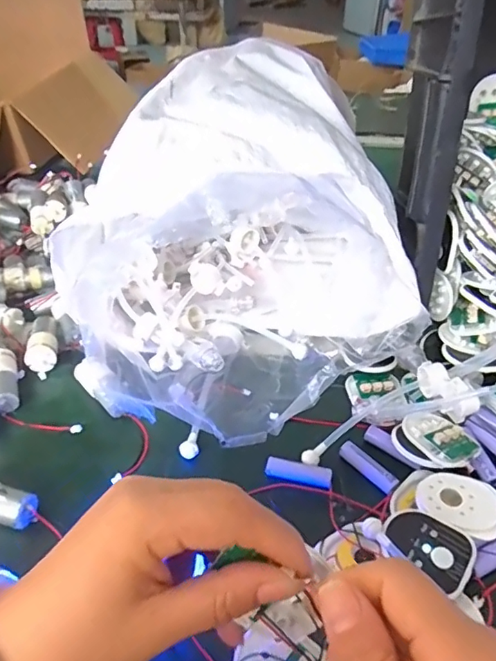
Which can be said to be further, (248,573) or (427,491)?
(427,491)

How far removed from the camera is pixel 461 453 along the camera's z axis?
15.39 inches

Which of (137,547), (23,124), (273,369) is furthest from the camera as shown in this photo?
(23,124)

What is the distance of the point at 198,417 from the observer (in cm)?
41.4

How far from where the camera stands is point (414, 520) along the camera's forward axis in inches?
13.97

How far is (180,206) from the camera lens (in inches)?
16.63

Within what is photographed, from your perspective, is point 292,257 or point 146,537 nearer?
point 146,537

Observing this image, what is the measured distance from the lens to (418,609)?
0.181 metres

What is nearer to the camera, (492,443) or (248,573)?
(248,573)

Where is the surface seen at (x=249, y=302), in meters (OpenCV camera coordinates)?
(0.001, -0.029, 0.532)

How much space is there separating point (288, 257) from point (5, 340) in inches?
11.87

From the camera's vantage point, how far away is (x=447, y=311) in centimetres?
50.1

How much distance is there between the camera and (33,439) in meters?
0.423

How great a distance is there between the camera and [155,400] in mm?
389

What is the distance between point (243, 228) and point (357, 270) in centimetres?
12.6

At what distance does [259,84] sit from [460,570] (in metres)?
0.495

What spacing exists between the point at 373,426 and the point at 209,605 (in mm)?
258

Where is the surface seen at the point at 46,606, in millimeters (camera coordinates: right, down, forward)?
(-78, 106, 196)

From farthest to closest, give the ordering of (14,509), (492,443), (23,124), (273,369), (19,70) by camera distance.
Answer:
(19,70)
(23,124)
(273,369)
(492,443)
(14,509)

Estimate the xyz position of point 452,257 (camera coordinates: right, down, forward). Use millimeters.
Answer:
(192, -68, 482)

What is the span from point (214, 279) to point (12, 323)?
20.9cm

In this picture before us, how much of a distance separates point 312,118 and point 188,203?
180mm

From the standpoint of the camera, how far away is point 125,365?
1.299 feet
